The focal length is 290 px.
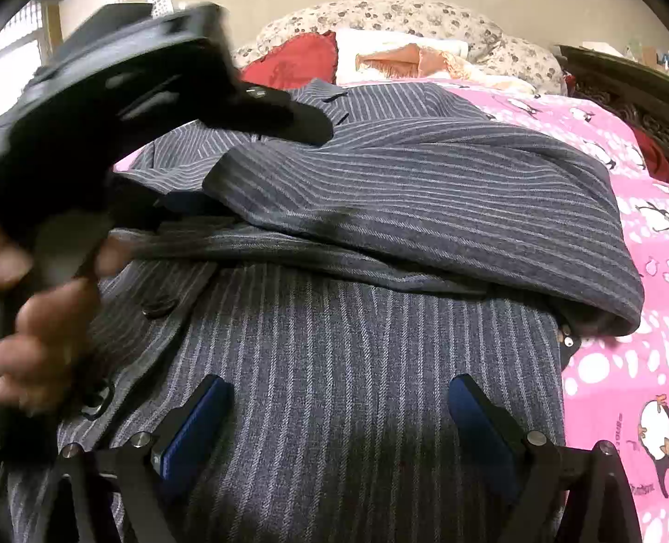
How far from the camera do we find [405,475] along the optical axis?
0.077 meters

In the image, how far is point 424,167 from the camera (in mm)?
160

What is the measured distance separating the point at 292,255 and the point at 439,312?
0.075m

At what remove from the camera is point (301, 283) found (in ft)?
0.461

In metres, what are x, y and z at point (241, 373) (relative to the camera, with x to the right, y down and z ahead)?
(-0.039, 0.042, 0.109)

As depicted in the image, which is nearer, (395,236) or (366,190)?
(395,236)

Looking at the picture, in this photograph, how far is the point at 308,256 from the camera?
14.0 cm

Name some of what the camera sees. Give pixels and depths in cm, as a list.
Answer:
- striped grey jacket (353, 365): 10.8 cm

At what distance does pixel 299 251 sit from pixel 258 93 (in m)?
0.079

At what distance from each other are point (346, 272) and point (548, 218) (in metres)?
0.112

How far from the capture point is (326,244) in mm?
140

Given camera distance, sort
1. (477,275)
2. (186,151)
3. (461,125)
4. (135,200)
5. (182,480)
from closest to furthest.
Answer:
(182,480)
(477,275)
(135,200)
(461,125)
(186,151)

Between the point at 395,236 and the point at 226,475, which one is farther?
the point at 395,236

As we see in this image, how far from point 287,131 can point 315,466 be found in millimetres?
120

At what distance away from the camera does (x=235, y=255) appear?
14.9 centimetres

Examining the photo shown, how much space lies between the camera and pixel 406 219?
4.96 inches

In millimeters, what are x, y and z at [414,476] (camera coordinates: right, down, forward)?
(28, 70, 76)

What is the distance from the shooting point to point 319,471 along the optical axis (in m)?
0.080
